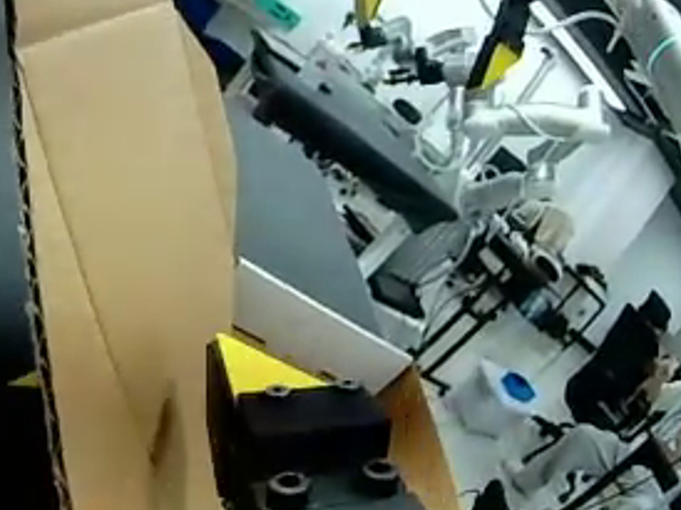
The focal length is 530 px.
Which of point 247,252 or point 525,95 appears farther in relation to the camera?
point 525,95

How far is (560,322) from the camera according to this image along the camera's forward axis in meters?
6.170

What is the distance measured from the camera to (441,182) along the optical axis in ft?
7.080

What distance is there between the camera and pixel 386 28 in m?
2.185

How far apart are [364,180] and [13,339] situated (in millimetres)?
1344

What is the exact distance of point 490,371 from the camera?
8.367 feet

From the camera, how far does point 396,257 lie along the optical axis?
2.139 m

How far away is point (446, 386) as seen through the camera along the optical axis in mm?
2580

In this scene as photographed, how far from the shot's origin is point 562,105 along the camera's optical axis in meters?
1.466

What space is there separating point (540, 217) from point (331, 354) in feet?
18.281

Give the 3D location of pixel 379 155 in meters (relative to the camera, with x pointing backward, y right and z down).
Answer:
(-1.453, 0.111, -0.270)

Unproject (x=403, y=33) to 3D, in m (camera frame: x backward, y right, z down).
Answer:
(-2.142, 0.315, -0.927)

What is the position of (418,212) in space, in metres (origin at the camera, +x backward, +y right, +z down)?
(-1.569, 0.237, -0.118)

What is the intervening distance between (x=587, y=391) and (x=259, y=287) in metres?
3.123

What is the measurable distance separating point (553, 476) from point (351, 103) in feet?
6.945

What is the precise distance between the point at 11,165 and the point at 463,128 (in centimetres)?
146.0

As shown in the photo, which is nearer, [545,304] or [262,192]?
[262,192]

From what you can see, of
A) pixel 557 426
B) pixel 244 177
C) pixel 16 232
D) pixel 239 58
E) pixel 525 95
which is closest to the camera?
pixel 16 232

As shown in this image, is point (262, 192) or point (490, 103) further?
point (490, 103)

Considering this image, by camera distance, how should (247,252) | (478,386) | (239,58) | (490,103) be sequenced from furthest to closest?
(239,58) → (478,386) → (490,103) → (247,252)

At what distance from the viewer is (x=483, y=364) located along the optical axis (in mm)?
2540

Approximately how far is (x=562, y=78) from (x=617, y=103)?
86.3cm

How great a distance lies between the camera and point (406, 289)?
2.134 meters
